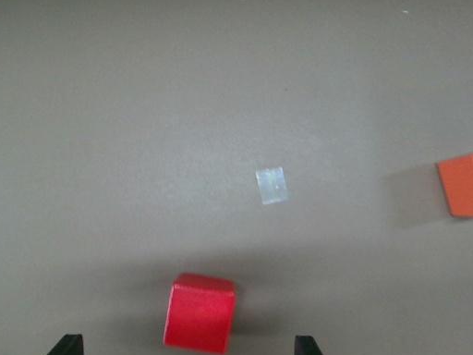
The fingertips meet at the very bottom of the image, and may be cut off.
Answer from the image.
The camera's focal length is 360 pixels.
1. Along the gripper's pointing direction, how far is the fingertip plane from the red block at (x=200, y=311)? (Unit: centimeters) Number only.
10.7
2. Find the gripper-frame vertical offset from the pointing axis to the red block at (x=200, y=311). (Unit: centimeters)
2.6 down
